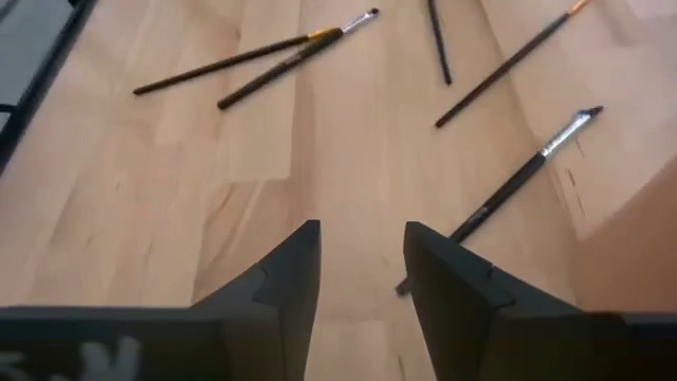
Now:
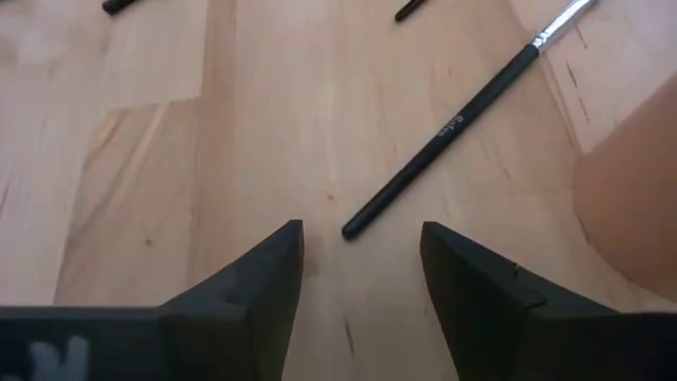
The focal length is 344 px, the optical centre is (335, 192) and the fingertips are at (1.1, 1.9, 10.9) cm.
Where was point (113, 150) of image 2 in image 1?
[226, 215]
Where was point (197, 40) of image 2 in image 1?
[285, 134]
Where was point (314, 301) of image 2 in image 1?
[375, 339]
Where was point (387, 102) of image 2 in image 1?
[429, 192]
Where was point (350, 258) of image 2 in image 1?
[402, 310]
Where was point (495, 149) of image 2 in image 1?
[511, 232]
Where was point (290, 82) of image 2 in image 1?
[356, 170]
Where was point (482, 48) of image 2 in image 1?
[502, 153]
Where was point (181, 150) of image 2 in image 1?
[276, 219]
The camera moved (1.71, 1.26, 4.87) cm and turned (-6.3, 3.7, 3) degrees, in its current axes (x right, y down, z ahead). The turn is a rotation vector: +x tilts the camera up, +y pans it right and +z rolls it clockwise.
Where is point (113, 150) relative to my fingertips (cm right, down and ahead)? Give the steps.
Same point in image 1: (226, 215)
Lens distortion: small
With the camera's turn undone = (226, 215) rotated by (6.3, -3.7, -3) degrees = (202, 184)
Parallax in x = 202 - 113 = 89 px
Pixels from centre = 202 - 335 = -133 px
Depth = (focal length · move right - pixels from centre · move ahead) / parallax = (344 · 1.71 - (-133) · 4.87) / 89 = (588.24 - (-647.71)) / 89 = 1235.95 / 89 = 13.9 cm
Right of the camera = (x - centre x) · depth / focal length = (113 - 335) · 13.9 / 344 = -9.0 cm
Down from the camera = (y - centre y) · depth / focal length = (150 - 192) · 13.9 / 344 = -1.7 cm
Offset = (right, down, depth) - fingertips = (-9.0, -1.7, 13.9) - (1.1, 1.9, 10.9) = (-10.1, -3.6, 3.0) cm
Is that point where the fingertips would close? no
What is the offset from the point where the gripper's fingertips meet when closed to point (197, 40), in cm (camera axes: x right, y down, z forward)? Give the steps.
Same point in image 1: (285, 134)
Lens distortion: small
With the camera's turn undone = (285, 134) rotated by (6.3, -3.7, -3) degrees = (256, 97)
Parallax in x = 256 - 197 = 59 px
Pixels from centre = 256 - 335 = -79 px
Depth = (focal length · move right - pixels from centre · move ahead) / parallax = (344 · 1.71 - (-79) · 4.87) / 59 = (588.24 - (-384.73)) / 59 = 972.97 / 59 = 16.5 cm
Right of the camera = (x - centre x) · depth / focal length = (197 - 335) · 16.5 / 344 = -6.6 cm
Down from the camera = (y - centre y) · depth / focal length = (40 - 192) · 16.5 / 344 = -7.3 cm
Offset = (right, down, depth) - fingertips = (-6.6, -7.3, 16.5) - (1.1, 1.9, 10.9) = (-7.7, -9.2, 5.6) cm
Is that point where the fingertips would close? no
